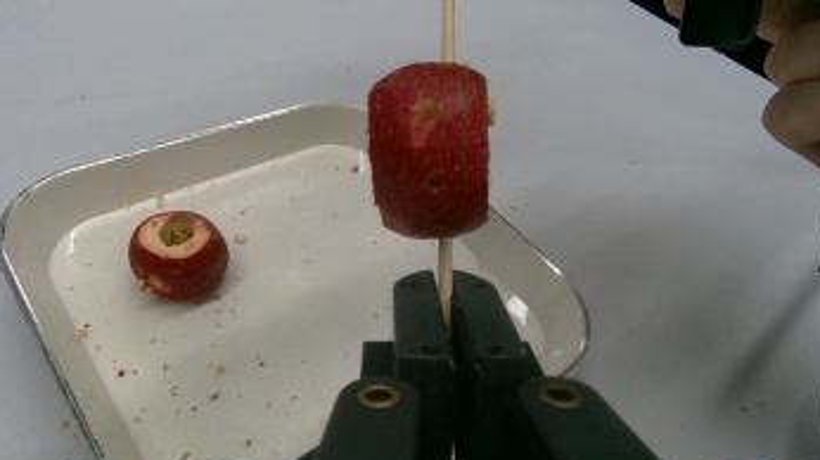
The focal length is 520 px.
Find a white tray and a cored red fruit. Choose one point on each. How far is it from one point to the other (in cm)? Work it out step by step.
White tray: pixel (202, 382), depth ~ 15.0 cm
Cored red fruit: pixel (178, 252), depth ~ 15.5 cm
Difference across the image ~ 3.9 cm
Depth difference = 15.5 - 15.0 = 0.5 cm
Distance = sqrt(difference across the image**2 + depth difference**2) = sqrt(3.9**2 + 0.5**2) = 3.9 cm
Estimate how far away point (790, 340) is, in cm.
21.0
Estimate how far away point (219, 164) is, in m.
0.202
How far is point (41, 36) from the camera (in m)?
0.244
